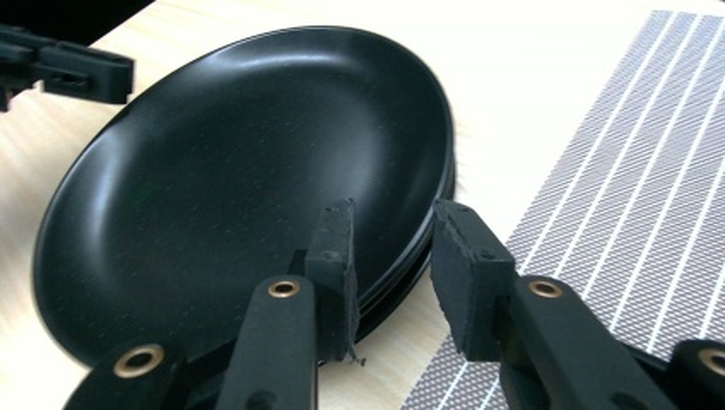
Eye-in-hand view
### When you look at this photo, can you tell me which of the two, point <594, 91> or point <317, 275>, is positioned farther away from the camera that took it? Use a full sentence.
Comparing how far point <594, 91> and point <317, 275> are from the camera, the farther is point <594, 91>.

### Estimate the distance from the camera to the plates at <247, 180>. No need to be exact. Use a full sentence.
The depth of the plates at <247, 180> is 22 cm.

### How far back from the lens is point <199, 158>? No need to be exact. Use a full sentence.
Point <199, 158> appears at a camera distance of 24 cm.

